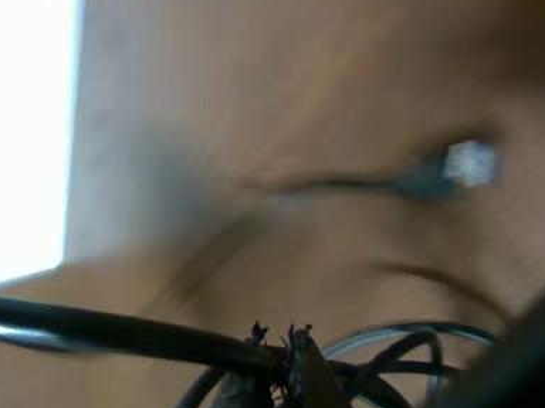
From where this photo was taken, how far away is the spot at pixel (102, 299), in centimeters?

70.6

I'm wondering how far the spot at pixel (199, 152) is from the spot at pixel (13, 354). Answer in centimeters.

79.2

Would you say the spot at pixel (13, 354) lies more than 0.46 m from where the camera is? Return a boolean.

true

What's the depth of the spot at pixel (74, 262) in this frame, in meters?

0.838

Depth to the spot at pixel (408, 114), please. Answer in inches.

7.1

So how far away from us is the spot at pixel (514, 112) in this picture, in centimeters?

14.9

